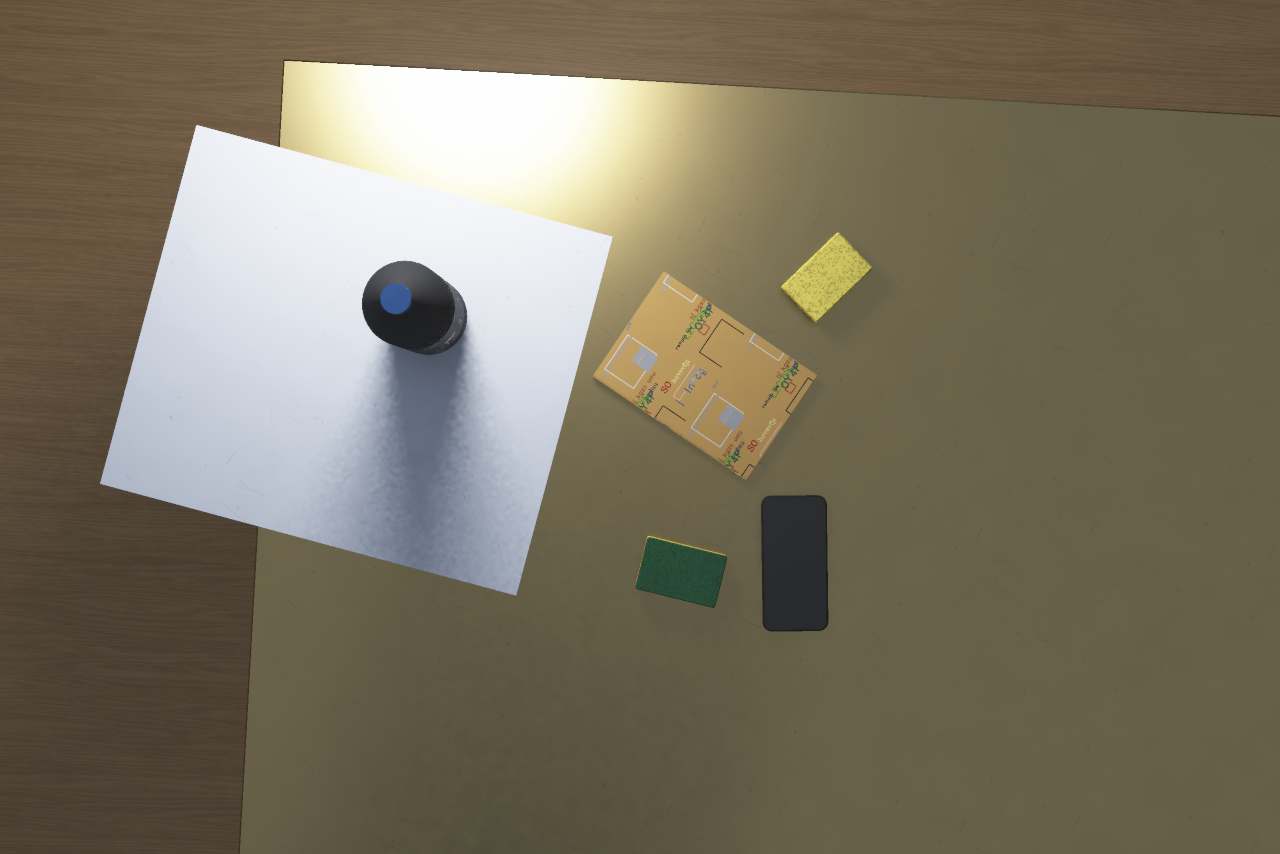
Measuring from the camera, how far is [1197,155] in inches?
90.47

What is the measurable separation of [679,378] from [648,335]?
2.36 inches

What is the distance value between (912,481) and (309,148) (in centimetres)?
78.3

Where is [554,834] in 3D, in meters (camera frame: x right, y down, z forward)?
(-0.097, 0.463, 2.297)

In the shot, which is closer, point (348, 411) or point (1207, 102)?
point (348, 411)

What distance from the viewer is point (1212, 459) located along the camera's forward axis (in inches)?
90.45

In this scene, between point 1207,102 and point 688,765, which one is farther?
point 1207,102

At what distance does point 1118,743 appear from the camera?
90.44 inches

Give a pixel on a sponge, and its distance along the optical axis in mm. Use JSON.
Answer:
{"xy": [681, 571], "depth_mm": 2266}

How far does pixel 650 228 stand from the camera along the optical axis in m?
2.298

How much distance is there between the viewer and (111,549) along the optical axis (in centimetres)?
318.8

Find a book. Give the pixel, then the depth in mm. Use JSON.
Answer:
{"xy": [704, 375], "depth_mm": 2286}

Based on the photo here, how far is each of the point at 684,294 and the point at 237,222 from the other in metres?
0.514

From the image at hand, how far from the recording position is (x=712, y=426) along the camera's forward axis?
228.6 centimetres

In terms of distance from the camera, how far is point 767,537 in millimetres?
2289

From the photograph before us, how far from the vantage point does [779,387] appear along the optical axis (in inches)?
90.01

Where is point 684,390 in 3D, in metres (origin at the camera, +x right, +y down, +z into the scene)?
(0.050, -0.041, 2.286)

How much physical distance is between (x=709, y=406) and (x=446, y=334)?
32.4 centimetres
